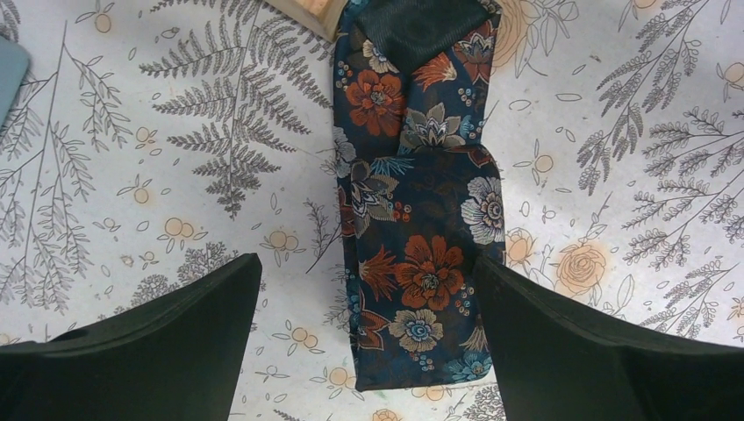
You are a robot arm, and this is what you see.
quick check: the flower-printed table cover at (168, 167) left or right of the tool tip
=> left
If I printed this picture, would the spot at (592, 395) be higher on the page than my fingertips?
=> no
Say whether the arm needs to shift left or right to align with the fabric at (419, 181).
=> right
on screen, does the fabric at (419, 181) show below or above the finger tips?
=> above
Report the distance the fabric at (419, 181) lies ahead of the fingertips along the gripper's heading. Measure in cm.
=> about 1.9 cm
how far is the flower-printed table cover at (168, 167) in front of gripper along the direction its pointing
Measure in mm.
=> about 69 mm
